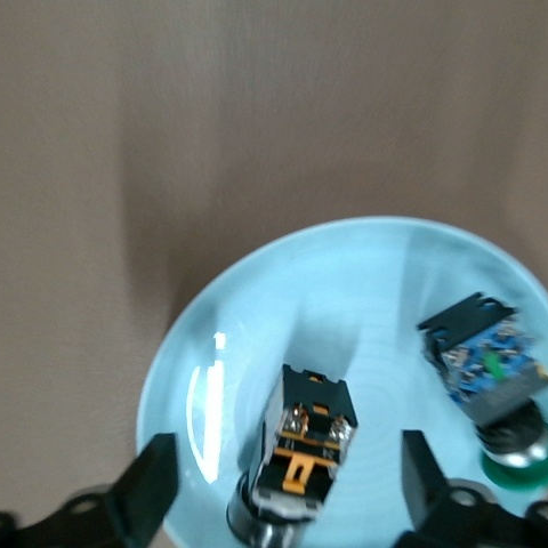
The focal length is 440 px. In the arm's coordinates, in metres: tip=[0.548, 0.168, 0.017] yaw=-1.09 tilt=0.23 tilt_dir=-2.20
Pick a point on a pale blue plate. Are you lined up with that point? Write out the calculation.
Pale blue plate: at (235, 331)
Where the gripper would land: (290, 446)
Error right in the picture ~ -0.019 m
Error up in the picture ~ 0.035 m
Picture right, in the arm's axes = (cos(yaw), sin(yaw)) = (cos(-1.09), sin(-1.09)) = (0.462, -0.887)
Picture up, in the arm's axes = (-sin(yaw), cos(yaw)) = (0.887, 0.462)
Move = error right * picture right + error up * picture up = -0.019 * (0.462, -0.887) + 0.035 * (0.887, 0.462) = (0.022, 0.033) m
Target = tip + move = (0.548, 0.168) + (0.022, 0.033) = (0.570, 0.201) m
Distance to move = sqrt(0.022**2 + 0.033**2) = 0.040 m
Lined up (within 0.02 m)? 0.040 >= 0.02, so no
